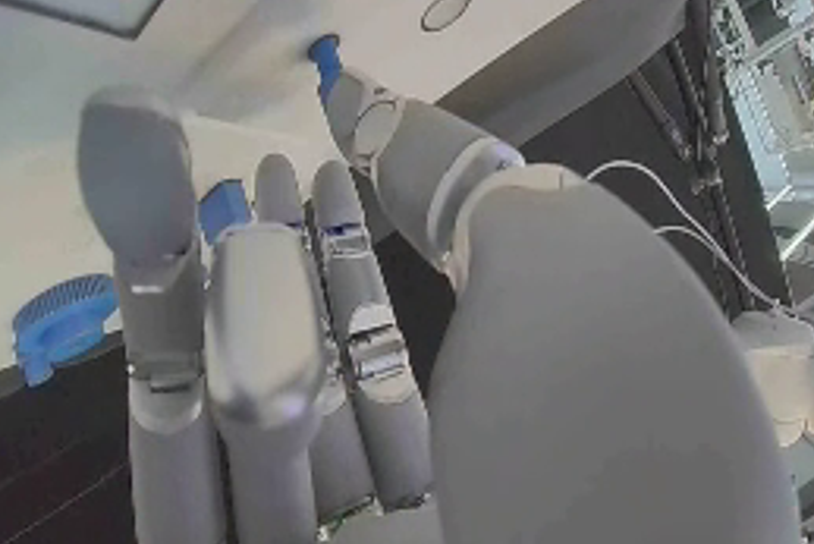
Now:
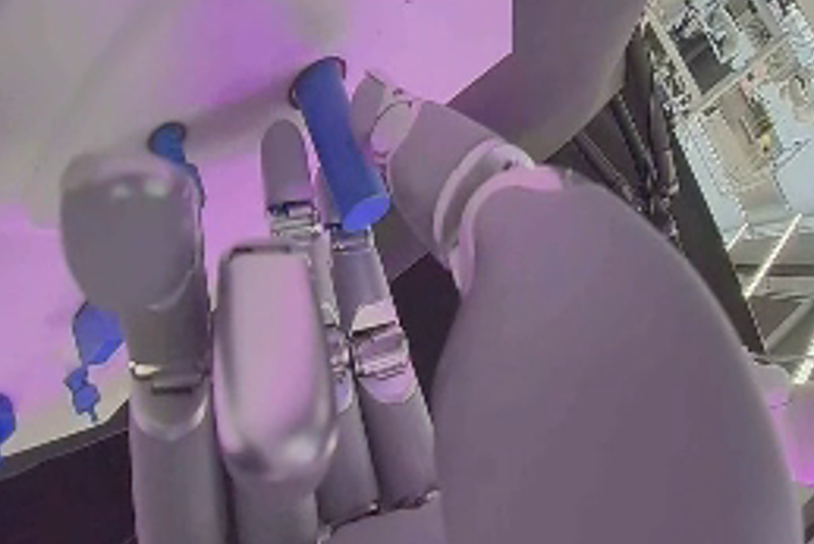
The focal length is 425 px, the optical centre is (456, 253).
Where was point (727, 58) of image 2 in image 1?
[785, 12]
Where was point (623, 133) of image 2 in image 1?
[676, 77]
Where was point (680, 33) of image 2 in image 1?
out of view
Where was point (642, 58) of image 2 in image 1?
[702, 4]
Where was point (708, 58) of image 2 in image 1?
[766, 9]
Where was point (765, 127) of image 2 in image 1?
out of view
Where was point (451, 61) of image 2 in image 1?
out of view
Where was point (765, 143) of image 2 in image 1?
out of view
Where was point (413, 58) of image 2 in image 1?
out of view
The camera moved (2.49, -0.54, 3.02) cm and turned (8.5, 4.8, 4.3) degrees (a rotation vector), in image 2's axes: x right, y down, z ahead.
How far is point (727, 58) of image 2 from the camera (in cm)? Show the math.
Same point in image 1: (785, 12)
Lens distortion: too large to triangulate
Estimated depth ≈ 290.6 cm
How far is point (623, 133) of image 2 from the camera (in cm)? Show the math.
Same point in image 1: (676, 77)
Lens distortion: too large to triangulate
Estimated depth ≈ 70.3 cm
